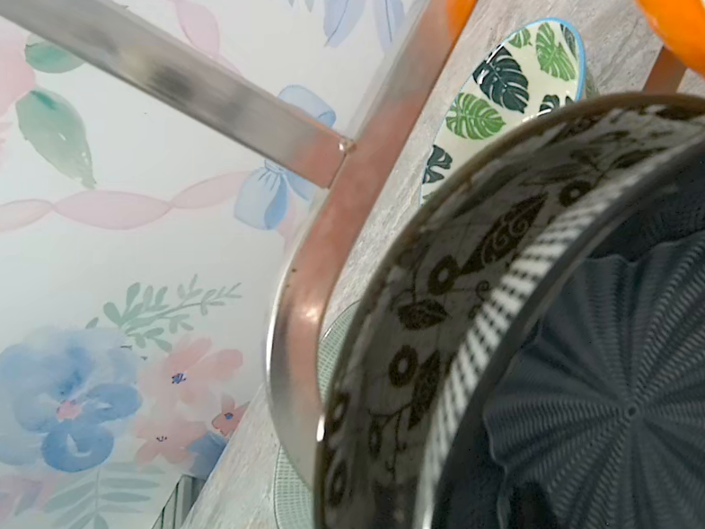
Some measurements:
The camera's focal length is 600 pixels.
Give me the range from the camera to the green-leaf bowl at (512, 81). The camera is 32.5 cm from the green-leaf bowl at (512, 81).
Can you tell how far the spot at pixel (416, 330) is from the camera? The camera is 9.7 cm from the spot at pixel (416, 330).
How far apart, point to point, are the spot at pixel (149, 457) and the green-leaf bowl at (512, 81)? About 56.9 cm, straight-line.
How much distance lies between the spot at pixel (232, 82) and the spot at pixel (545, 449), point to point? About 9.6 cm apart.
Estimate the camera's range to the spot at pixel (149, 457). Somewhere near 72.3 cm.
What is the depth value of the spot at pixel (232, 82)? The depth is 13.4 cm.
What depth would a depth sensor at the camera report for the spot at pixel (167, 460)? Looks like 72.9 cm.
